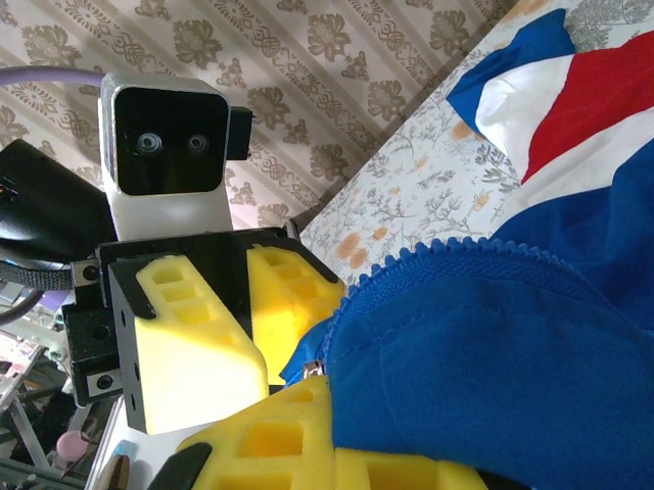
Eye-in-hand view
[INFO] depth reading for point 95,340 (inches): 6.0
[INFO] depth reading for point 328,237 (inches): 22.5
[INFO] depth reading for point 565,156 (inches): 11.3
[INFO] depth reading for point 403,439 (inches): 2.3
[INFO] depth reading for point 619,90 (inches): 11.4
[INFO] depth reading for point 312,409 (inches): 2.9
